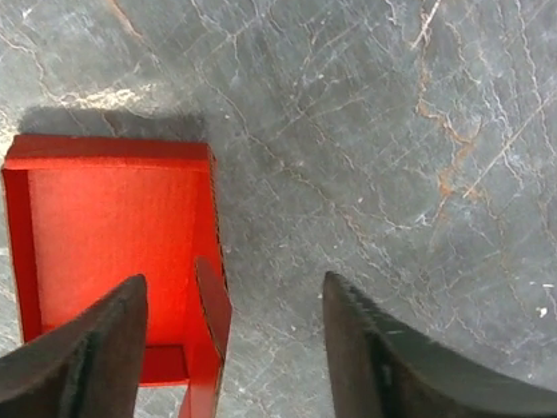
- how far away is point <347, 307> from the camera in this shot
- approximately 0.120 metres
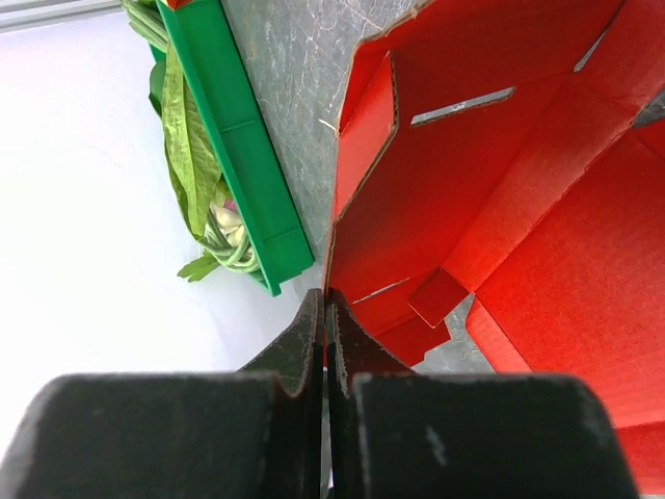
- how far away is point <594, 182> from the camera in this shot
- approximately 0.130 metres
